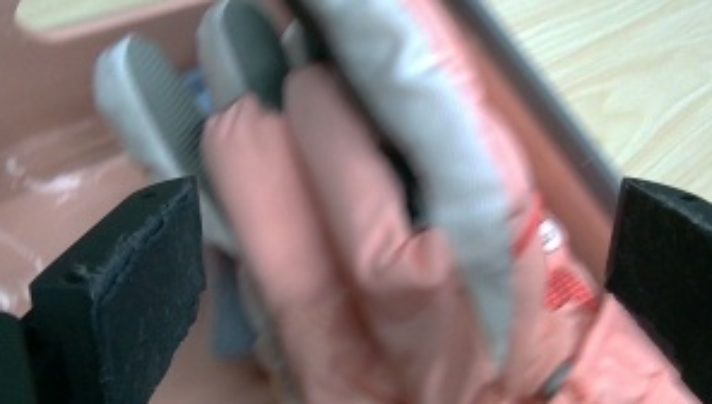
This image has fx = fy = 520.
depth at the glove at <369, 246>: 99 mm
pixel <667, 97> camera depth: 319 mm
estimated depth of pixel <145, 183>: 220 mm
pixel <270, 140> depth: 130 mm
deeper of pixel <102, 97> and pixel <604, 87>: Pixel <604, 87>
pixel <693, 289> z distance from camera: 76 mm
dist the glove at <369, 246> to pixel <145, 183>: 153 mm
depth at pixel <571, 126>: 173 mm
